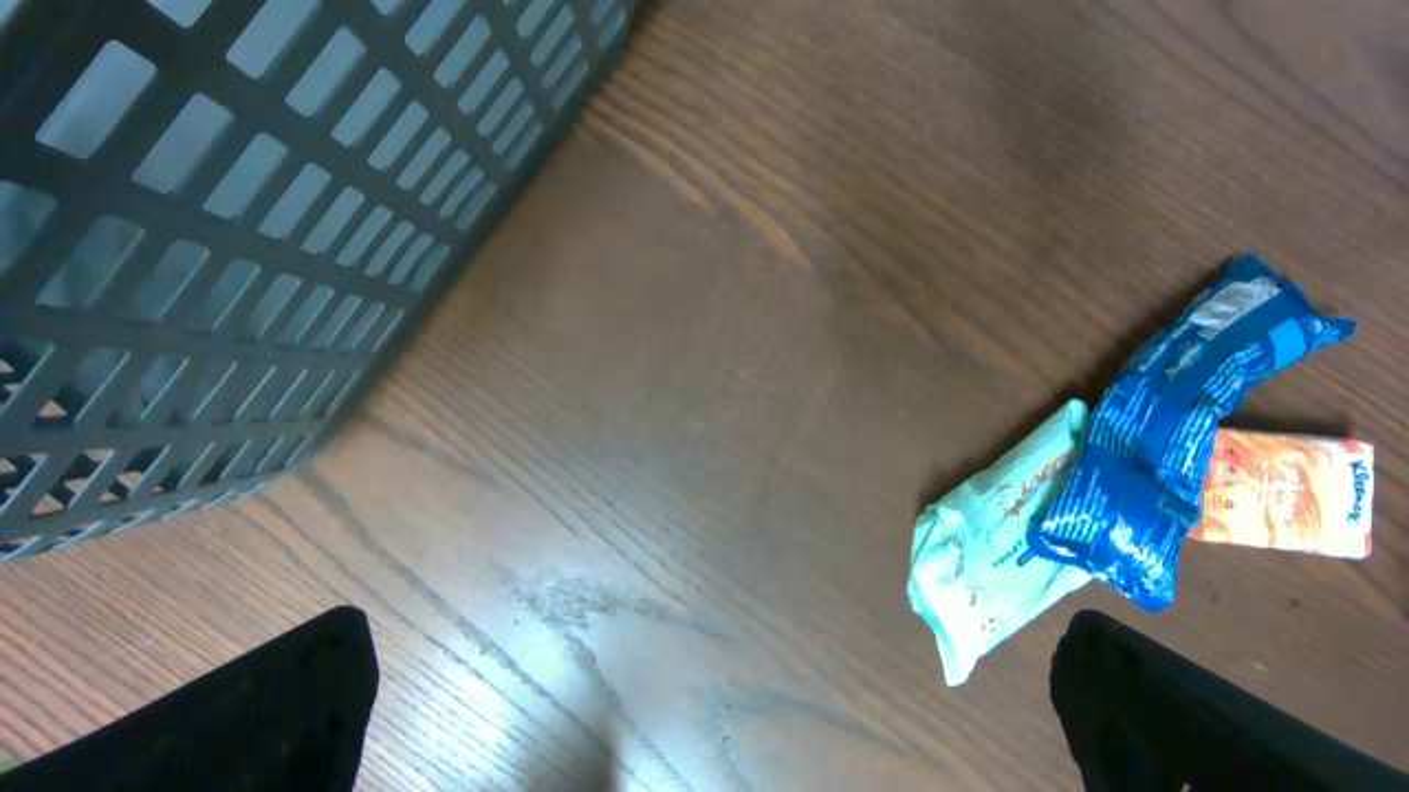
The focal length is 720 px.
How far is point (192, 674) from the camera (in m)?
0.38
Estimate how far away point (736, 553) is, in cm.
36.7
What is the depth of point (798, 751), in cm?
35.9
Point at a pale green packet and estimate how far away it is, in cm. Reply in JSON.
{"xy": [985, 584], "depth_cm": 32.5}
